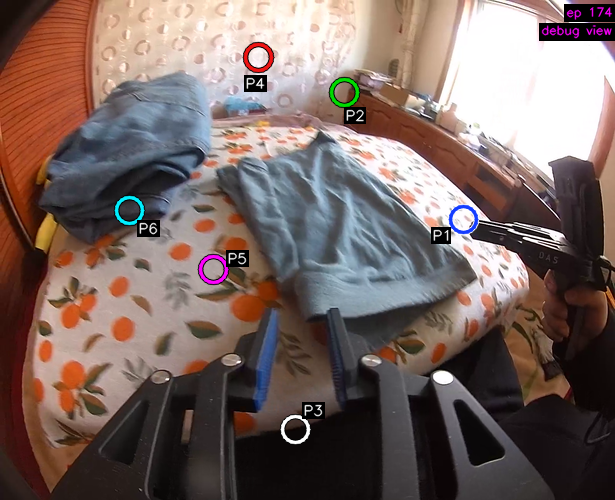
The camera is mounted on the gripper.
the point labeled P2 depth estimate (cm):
192
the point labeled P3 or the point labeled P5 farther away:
point labeled P5
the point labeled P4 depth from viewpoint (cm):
145
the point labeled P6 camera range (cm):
18
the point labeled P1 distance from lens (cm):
33
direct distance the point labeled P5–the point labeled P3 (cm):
13
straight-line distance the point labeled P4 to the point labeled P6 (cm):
209
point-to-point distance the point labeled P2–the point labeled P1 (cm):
224
